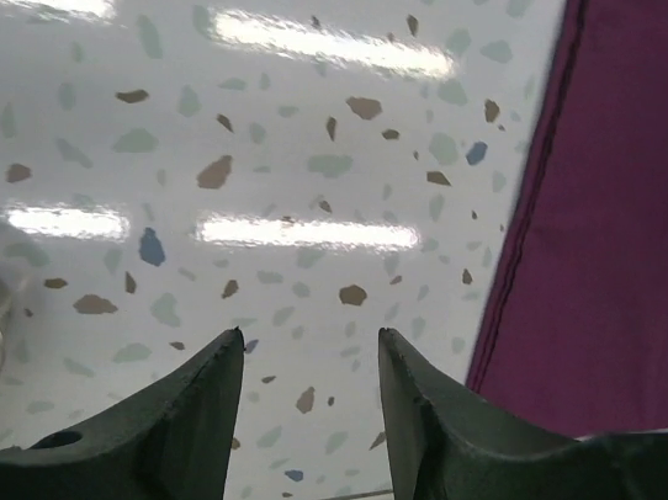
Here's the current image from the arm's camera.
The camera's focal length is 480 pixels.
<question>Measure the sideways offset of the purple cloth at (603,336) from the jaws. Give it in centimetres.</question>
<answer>Right: 22 centimetres</answer>
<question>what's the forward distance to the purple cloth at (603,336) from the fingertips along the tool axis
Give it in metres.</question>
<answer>0.13 metres</answer>
